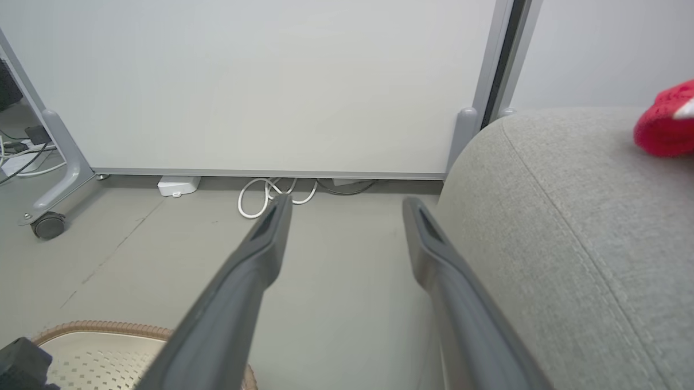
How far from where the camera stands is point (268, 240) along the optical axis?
0.270ft

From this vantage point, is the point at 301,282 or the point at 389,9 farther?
the point at 301,282

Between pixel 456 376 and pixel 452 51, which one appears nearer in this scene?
pixel 456 376

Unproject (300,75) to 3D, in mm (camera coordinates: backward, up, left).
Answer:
(-551, 236, 92)

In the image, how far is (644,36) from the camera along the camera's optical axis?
17.95 inches

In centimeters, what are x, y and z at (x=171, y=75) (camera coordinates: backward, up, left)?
(-56.8, 24.6, 36.2)

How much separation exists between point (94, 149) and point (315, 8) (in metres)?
0.664

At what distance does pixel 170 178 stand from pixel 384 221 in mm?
593

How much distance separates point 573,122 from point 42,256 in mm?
980

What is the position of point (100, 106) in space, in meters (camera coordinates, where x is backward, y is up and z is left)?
(-0.623, 0.201, 0.564)

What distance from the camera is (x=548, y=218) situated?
0.188 metres

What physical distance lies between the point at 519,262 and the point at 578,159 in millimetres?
98

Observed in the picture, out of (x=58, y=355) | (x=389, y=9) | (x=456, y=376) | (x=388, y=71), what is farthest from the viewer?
(x=388, y=71)

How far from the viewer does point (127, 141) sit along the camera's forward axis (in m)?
0.678

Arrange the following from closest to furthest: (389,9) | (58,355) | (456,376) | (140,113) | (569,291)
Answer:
(456,376), (569,291), (58,355), (389,9), (140,113)

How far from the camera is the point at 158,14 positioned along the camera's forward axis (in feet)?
1.632

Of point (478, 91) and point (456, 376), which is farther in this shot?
point (478, 91)

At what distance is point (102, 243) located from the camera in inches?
24.79

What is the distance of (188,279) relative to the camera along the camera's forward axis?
55.0 cm

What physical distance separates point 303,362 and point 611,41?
29.86 inches

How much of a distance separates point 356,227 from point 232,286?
1.922 feet

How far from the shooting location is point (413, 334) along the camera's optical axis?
461 millimetres

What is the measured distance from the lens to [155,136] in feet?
2.177
